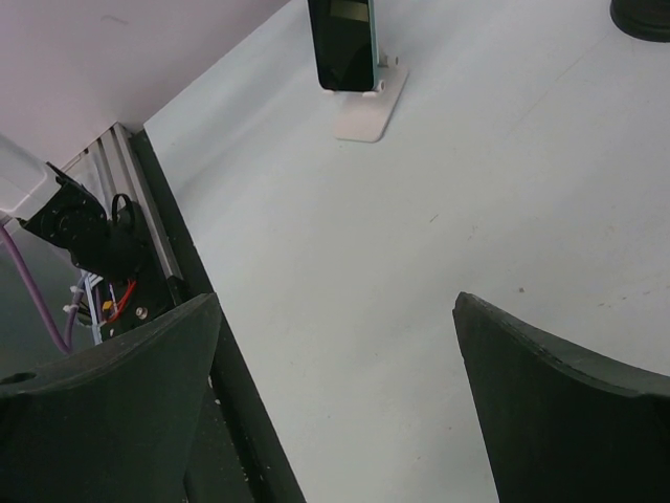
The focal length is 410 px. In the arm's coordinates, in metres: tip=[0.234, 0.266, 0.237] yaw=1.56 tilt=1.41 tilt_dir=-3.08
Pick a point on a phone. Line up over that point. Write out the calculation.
Phone: at (342, 23)
Where the gripper would land: (441, 397)
Error right in the picture ≈ -0.035 m
Error up in the picture ≈ 0.337 m
Picture right, in the arm's axes = (cos(yaw), sin(yaw)) = (cos(1.56), sin(1.56)) = (0.011, 1.000)
Picture up, in the arm's axes = (-sin(yaw), cos(yaw)) = (-1.000, 0.011)
Move = error right × picture right + error up × picture up = -0.035 × (0.011, 1.000) + 0.337 × (-1.000, 0.011) = (-0.337, -0.031) m
New position = tip + move = (0.234, 0.266) + (-0.337, -0.031) = (-0.103, 0.235) m
Distance to move = √((-0.337)² + (-0.031)²) = 0.338 m
Lined up before moving (within 0.02 m)? 0.338 ≥ 0.02, so no
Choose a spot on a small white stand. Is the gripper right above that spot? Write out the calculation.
Small white stand: at (366, 112)
Where the gripper would land: (441, 397)
Error right in the picture ≈ -0.045 m
Error up in the picture ≈ 0.320 m
Picture right, in the arm's axes = (cos(yaw), sin(yaw)) = (cos(1.56), sin(1.56)) = (0.011, 1.000)
Picture up, in the arm's axes = (-sin(yaw), cos(yaw)) = (-1.000, 0.011)
Move = error right × picture right + error up × picture up = -0.045 × (0.011, 1.000) + 0.320 × (-1.000, 0.011) = (-0.320, -0.041) m
New position = tip + move = (0.234, 0.266) + (-0.320, -0.041) = (-0.086, 0.225) m
Distance to move = √((-0.320)² + (-0.041)²) = 0.323 m
Lined up (within 0.02 m)? 0.323 ≥ 0.02, so no
